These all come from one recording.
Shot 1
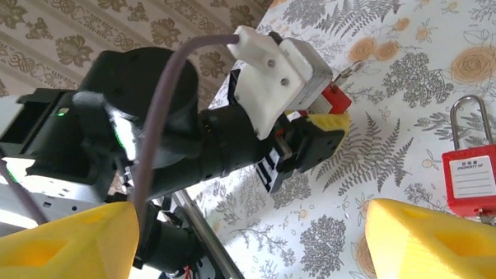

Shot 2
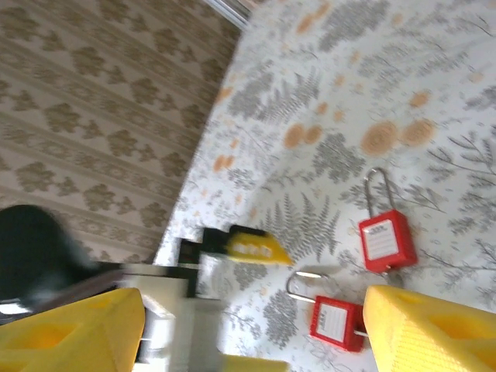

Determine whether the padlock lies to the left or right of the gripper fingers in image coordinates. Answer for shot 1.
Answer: right
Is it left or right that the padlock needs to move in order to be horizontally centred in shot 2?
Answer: left
